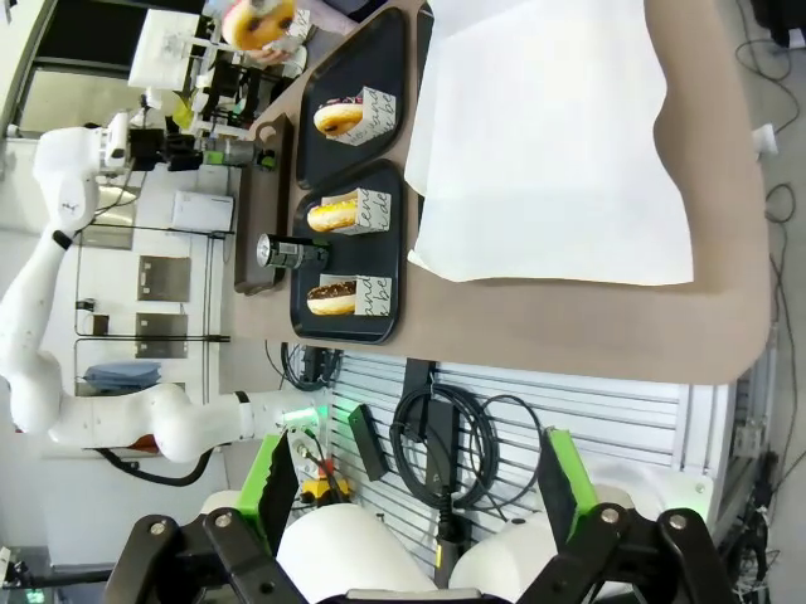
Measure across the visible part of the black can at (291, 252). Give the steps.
Actual size ≈ 4.9 cm
Edges: (290, 268), (293, 238)
Size in pixels = √((293 - 290)² + (268 - 238)²) = 30 px
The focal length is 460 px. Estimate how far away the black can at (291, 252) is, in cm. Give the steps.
Distance from the camera = focal length × actual size / size in pixels = 460 × 4.9 / 30 = 75.1 cm
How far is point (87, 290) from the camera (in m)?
3.443
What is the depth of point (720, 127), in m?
0.287
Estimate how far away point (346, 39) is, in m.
0.741
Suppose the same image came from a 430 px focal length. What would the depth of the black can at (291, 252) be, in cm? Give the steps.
Distance from the camera = focal length × actual size / size in pixels = 430 × 4.9 / 30 = 70.2 cm
